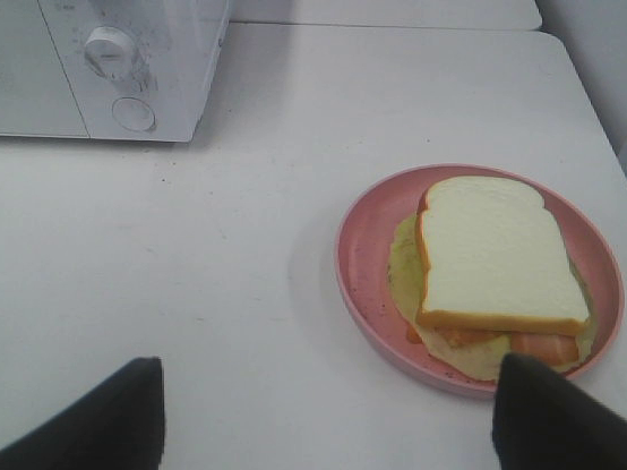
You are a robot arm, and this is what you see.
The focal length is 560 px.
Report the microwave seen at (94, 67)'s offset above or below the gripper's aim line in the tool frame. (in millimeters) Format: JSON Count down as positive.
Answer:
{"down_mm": -46}
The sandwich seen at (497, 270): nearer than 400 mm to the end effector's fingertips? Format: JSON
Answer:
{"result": true}
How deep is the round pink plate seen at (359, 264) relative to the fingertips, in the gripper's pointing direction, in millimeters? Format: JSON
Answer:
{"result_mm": 298}
